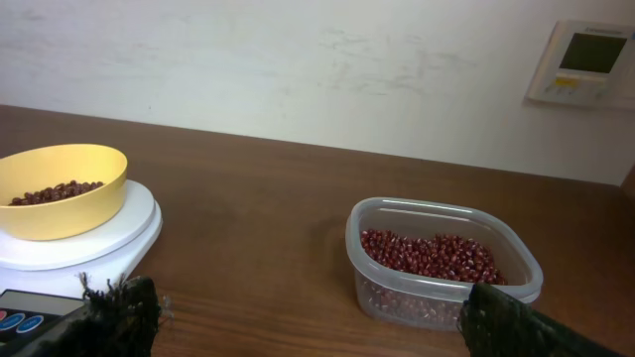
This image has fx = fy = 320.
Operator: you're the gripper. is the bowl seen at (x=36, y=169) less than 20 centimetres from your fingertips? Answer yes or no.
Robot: no
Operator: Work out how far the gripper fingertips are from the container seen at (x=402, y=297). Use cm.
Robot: ~19 centimetres
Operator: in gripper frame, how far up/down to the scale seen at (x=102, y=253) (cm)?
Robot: down 11 centimetres
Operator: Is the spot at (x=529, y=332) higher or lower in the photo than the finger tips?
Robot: lower
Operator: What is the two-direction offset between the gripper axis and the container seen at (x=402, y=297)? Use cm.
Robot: right 7 centimetres, then down 13 centimetres
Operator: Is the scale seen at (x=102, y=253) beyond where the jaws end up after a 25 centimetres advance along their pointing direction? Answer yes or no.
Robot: no
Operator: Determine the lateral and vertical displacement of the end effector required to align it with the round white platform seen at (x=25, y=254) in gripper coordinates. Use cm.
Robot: left 25 centimetres, then down 10 centimetres
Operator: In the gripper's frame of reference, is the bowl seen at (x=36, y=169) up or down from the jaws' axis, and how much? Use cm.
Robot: down 6 centimetres
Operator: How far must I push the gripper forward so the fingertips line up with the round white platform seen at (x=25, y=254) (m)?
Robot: ~0.15 metres
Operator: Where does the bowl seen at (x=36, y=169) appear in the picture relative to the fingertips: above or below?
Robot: above
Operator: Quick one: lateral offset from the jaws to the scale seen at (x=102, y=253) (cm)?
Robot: left 19 centimetres
